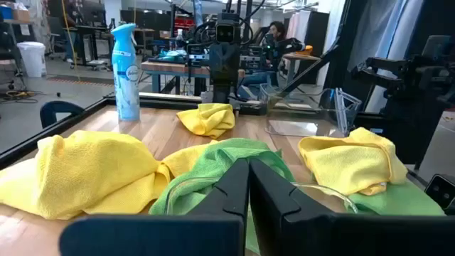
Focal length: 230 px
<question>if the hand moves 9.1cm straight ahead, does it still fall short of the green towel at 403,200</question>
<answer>yep</answer>
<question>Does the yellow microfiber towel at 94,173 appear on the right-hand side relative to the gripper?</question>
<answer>nope</answer>
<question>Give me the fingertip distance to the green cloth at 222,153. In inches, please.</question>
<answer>Approximately 9.7in.</answer>
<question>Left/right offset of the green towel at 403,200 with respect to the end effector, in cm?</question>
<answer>My estimate is 26.4cm right.</answer>
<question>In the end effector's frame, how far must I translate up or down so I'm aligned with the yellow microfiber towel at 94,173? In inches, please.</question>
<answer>Go 4.0in down.</answer>
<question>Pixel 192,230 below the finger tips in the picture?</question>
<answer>Yep.</answer>
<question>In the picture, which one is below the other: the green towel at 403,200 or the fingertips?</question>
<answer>In the picture, the green towel at 403,200 is below the fingertips.</answer>
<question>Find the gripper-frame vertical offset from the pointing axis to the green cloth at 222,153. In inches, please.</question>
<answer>The gripper should go 3.9in down.</answer>
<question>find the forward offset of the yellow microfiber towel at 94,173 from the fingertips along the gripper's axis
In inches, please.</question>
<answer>About 6.6in, forward only.</answer>
